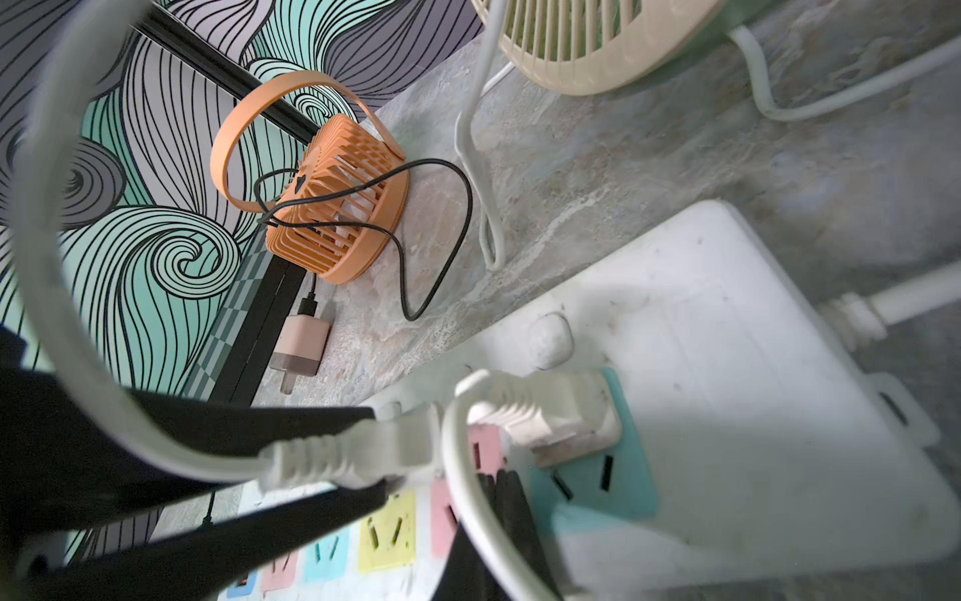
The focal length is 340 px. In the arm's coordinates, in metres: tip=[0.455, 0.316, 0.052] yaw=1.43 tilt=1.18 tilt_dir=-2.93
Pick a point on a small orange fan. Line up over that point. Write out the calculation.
Small orange fan: pixel (340, 206)
Going straight down, the gripper lands at: (565, 499)
Gap right in the image ≈ -0.149 m
Gap up in the image ≈ 0.199 m
Image right, in the arm's axes = (cos(yaw), sin(yaw)) = (cos(1.43), sin(1.43)) = (0.140, 0.990)
Image up, in the arm's axes = (-sin(yaw), cos(yaw)) = (-0.990, 0.140)
Move = gap right · image right + gap up · image up = -0.149 · (0.140, 0.990) + 0.199 · (-0.990, 0.140) = (-0.218, -0.120) m
Goal = tip + move = (0.455, 0.316) + (-0.218, -0.120) = (0.237, 0.196) m
Length of the move = √((-0.218)² + (-0.120)²) = 0.249 m
Lined up to begin with (within 0.02 m)? 0.249 ≥ 0.02, so no
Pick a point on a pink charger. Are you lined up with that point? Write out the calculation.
Pink charger: pixel (301, 344)
Going straight down, the gripper lands at: (565, 499)
Gap right in the image ≈ -0.226 m
Gap up in the image ≈ 0.117 m
Image right, in the arm's axes = (cos(yaw), sin(yaw)) = (cos(1.43), sin(1.43)) = (0.140, 0.990)
Image up, in the arm's axes = (-sin(yaw), cos(yaw)) = (-0.990, 0.140)
Move = gap right · image right + gap up · image up = -0.226 · (0.140, 0.990) + 0.117 · (-0.990, 0.140) = (-0.147, -0.207) m
Goal = tip + move = (0.455, 0.316) + (-0.147, -0.207) = (0.308, 0.109) m
Length of the move = √((-0.147)² + (-0.207)²) = 0.254 m
Lined up (within 0.02 m)? 0.254 ≥ 0.02, so no
